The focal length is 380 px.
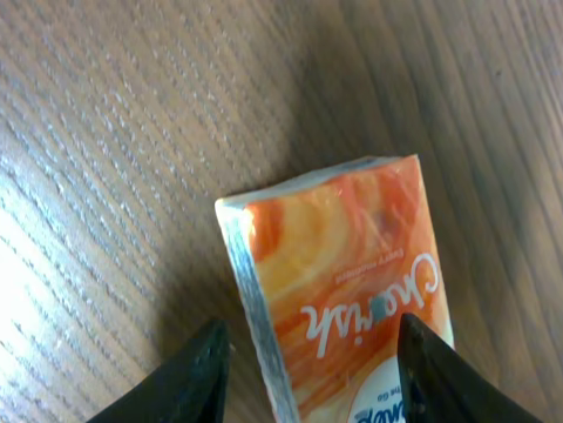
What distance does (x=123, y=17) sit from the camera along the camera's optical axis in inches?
3.80

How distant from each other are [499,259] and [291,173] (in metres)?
0.094

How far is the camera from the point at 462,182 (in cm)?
13.6

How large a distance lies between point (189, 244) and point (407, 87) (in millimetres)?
87

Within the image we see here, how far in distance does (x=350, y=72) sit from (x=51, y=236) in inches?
3.72

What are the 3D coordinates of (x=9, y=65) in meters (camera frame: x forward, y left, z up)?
(0.090, 0.061, 0.033)

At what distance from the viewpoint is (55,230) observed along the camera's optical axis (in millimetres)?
95

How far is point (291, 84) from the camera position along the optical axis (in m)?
0.112

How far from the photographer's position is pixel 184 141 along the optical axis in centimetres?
10.3

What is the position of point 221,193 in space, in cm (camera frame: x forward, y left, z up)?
(10.7, 1.6, 0.5)

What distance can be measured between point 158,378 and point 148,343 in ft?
0.132

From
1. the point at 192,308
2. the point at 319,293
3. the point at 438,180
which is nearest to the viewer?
the point at 319,293

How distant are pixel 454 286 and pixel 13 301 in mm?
135

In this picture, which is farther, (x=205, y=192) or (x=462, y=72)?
(x=462, y=72)

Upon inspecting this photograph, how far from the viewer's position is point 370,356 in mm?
91

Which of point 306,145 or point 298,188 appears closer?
point 298,188

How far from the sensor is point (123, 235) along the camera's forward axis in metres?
0.100

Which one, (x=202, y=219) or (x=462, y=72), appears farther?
(x=462, y=72)

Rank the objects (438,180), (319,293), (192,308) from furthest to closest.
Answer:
1. (438,180)
2. (192,308)
3. (319,293)

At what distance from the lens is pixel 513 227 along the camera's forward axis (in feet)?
0.480

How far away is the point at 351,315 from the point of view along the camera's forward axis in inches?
3.50

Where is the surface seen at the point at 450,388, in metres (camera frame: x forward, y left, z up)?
(0.059, -0.027, -0.028)

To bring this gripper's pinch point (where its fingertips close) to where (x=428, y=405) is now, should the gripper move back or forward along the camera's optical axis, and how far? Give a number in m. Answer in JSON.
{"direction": "back", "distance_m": 0.022}

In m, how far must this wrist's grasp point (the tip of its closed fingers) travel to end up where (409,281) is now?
0.031

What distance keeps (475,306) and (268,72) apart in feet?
0.376

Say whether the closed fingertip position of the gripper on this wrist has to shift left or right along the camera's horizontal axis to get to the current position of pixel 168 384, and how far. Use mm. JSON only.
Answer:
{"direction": "left", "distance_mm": 25}

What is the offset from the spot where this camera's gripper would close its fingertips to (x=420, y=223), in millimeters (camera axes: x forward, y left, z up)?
(2, -30, 31)
